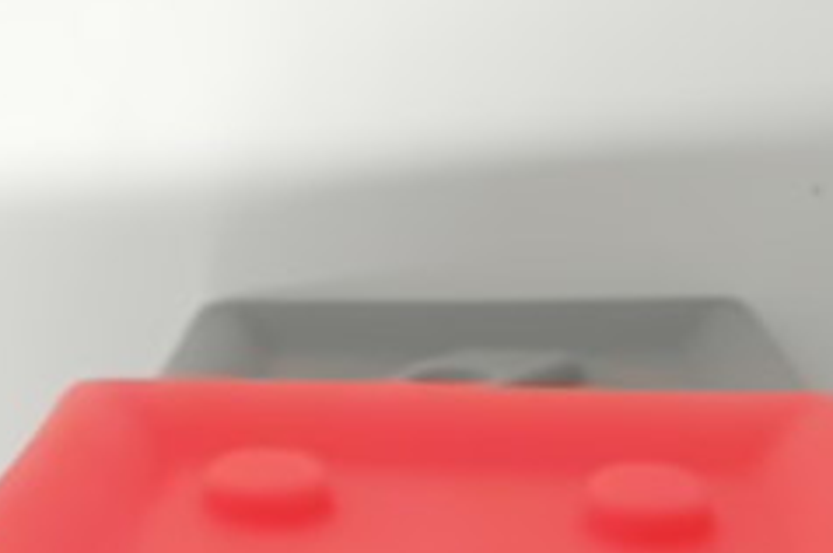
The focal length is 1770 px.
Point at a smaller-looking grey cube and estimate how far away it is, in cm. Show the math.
Location: (530, 344)
Edges: (180, 344), (775, 344)
Apparent size = 775 - 180 = 595 px
Actual size ~ 5.7 cm
Depth = focal length * actual size / apparent size = 1770 * 5.7 / 595 = 17.0 cm
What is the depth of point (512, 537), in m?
0.101
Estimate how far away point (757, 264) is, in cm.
17.4
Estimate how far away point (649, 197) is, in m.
0.172
